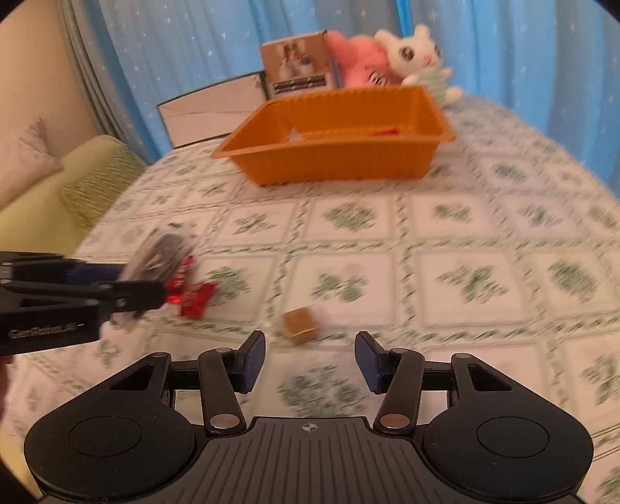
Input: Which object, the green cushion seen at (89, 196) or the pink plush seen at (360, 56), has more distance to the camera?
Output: The green cushion
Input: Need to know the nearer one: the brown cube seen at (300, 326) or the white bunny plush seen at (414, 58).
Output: The brown cube
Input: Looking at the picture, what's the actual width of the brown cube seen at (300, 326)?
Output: About 2.0 centimeters
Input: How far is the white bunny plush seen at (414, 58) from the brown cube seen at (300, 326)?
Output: About 51.5 centimeters
